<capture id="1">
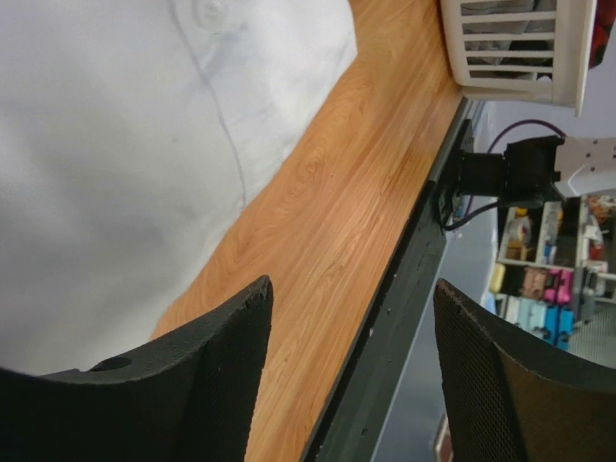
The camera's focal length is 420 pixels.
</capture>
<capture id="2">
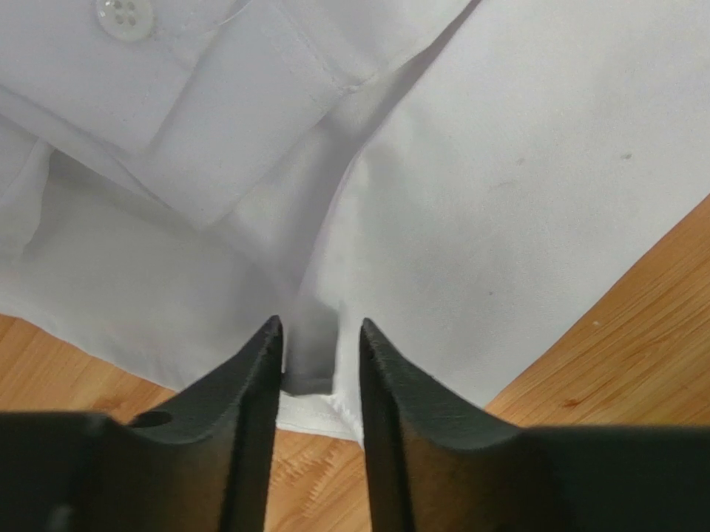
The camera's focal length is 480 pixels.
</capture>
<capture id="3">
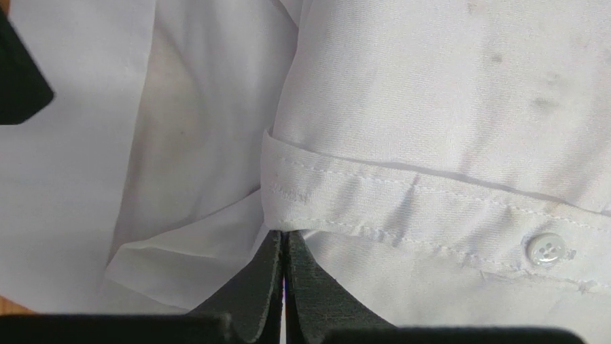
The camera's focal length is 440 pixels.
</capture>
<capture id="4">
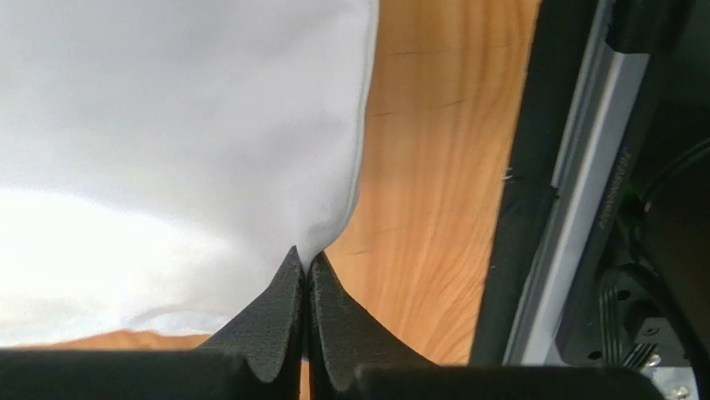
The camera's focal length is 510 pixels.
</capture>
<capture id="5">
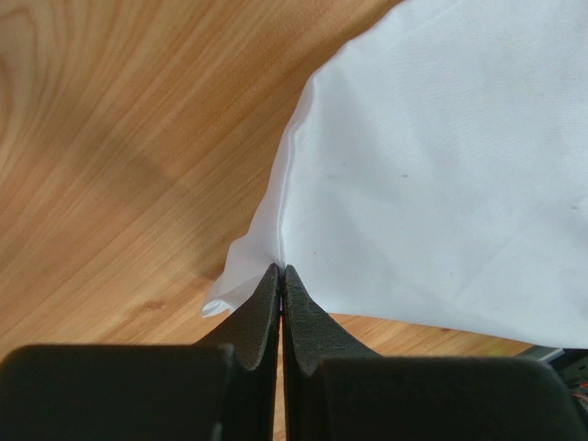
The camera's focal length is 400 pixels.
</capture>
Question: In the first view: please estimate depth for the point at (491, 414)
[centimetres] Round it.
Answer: 8 centimetres

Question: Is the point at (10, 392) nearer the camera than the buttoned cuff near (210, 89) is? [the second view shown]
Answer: no

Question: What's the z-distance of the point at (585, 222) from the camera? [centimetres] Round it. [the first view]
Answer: 407 centimetres

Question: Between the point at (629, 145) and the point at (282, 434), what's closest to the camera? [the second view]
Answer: the point at (629, 145)

